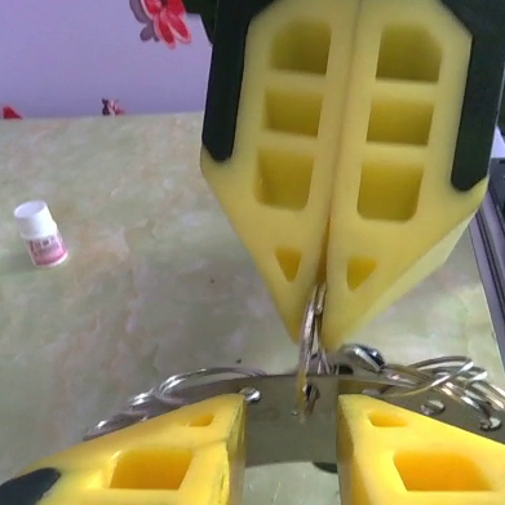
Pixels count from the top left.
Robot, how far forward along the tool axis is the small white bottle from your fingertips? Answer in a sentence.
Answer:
For the fingertips to be even with the small white bottle, the arm must advance 0.279 meters.
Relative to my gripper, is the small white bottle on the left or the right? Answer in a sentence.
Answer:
In this image, the small white bottle sits on the gripper's left.
